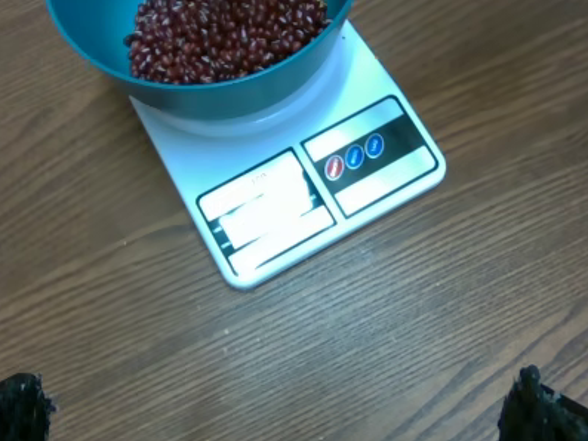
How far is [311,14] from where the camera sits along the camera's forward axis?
0.289m

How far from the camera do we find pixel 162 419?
270mm

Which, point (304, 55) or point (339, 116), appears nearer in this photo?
point (304, 55)

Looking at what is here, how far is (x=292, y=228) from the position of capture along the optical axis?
11.28 inches

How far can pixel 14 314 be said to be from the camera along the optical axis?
0.962ft

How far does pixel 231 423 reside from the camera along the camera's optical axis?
26.7 cm

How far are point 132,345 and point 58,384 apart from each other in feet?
0.159

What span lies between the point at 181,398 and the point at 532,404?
8.92 inches

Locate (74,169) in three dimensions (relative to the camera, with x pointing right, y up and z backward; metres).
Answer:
(-0.149, 0.035, -0.324)

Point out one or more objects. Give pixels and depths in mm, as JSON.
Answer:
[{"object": "small flat white rectangular scale", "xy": [295, 200], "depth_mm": 290}, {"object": "dark panel", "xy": [362, 151], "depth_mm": 297}]

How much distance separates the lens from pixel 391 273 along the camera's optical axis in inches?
11.47

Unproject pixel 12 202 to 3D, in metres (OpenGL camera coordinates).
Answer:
(-0.190, 0.012, -0.318)

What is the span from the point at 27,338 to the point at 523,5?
40.4 cm

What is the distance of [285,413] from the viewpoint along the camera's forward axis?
0.268 meters

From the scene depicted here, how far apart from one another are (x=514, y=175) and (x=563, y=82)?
79mm

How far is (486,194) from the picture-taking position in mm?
305

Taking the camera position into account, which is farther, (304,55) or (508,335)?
(508,335)

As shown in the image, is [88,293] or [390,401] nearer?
[390,401]
